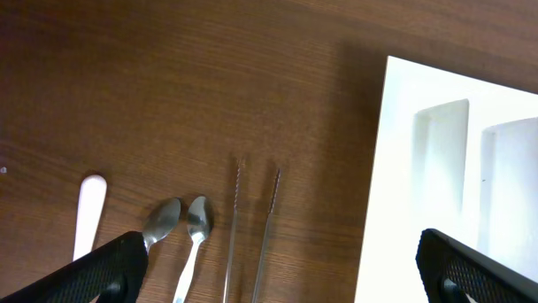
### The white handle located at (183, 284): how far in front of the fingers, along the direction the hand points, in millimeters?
about 110 mm

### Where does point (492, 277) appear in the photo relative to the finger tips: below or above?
below

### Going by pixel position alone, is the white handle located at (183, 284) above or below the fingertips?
below

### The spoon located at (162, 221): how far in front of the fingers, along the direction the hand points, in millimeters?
about 136 mm

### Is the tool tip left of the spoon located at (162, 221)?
no

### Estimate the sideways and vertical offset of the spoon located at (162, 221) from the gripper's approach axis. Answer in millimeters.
113 mm to the left and 110 mm down

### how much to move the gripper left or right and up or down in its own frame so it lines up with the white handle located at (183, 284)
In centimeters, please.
9.3 cm to the left and 16.2 cm down

